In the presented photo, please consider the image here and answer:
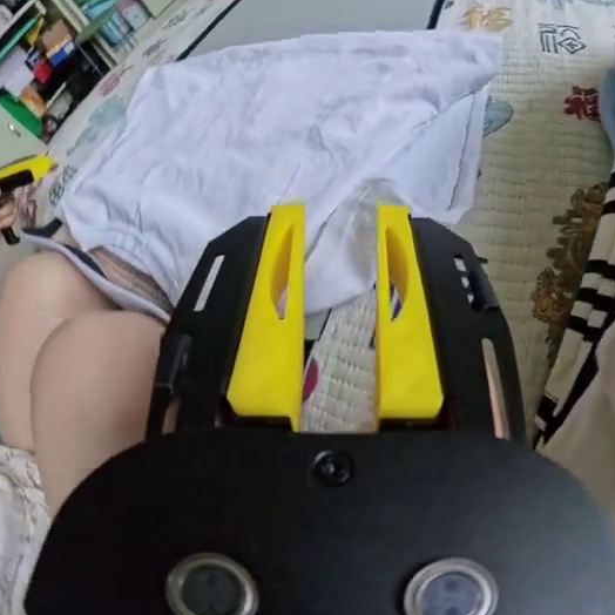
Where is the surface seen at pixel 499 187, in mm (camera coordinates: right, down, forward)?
(165, -95, 241)

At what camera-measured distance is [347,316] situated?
267 mm

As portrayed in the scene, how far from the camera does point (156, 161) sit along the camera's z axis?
40.5 cm

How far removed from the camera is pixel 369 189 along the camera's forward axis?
27.5 centimetres

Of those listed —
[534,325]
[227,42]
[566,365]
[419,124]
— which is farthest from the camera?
[227,42]

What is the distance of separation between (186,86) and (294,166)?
31.6cm

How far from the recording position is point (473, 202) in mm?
248

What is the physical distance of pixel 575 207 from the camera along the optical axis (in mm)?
210

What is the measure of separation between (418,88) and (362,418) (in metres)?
0.301

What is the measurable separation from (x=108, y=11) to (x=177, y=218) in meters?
2.164

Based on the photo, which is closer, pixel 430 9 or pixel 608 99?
pixel 608 99

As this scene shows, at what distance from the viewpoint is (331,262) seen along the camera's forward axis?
27.5 cm

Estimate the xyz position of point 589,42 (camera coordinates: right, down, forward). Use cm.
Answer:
(34.1, -29.0, 21.6)

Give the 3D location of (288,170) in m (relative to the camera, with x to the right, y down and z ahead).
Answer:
(-0.021, -0.132, 0.307)

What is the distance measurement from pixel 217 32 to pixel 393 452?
2.458 ft

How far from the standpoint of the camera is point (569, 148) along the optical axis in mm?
217

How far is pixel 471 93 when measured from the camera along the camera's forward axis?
26.5 centimetres

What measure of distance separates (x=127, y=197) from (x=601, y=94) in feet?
1.848

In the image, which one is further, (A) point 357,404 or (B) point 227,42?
(B) point 227,42

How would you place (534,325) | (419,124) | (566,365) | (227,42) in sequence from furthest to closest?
1. (227,42)
2. (419,124)
3. (534,325)
4. (566,365)

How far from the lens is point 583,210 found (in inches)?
8.11

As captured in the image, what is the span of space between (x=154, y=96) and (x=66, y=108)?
266.0cm

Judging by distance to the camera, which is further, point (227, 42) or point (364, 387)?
point (227, 42)
